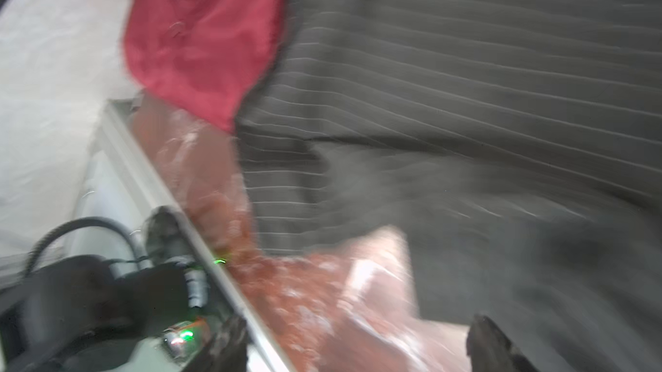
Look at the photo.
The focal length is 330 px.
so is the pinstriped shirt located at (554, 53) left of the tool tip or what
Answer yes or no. no
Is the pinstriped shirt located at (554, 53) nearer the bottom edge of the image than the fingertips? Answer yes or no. no
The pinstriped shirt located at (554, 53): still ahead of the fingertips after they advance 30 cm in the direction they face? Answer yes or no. no
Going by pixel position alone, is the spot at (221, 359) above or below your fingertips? below
